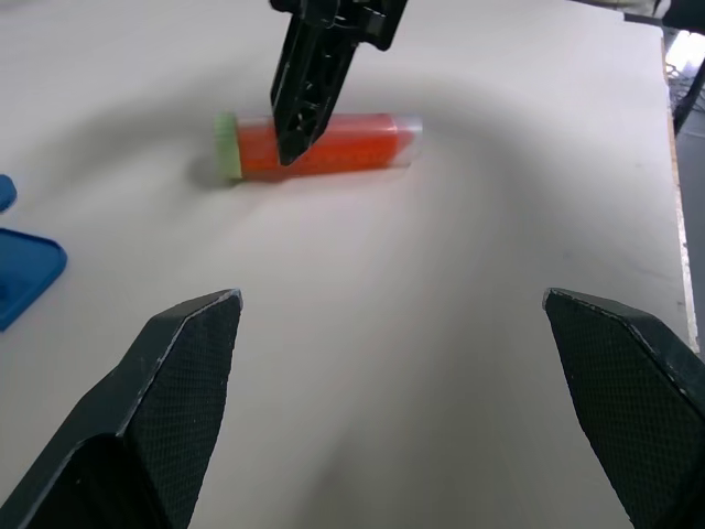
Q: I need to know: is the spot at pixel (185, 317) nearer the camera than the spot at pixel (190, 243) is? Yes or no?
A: yes
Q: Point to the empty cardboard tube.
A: There isn't an empty cardboard tube in this view.
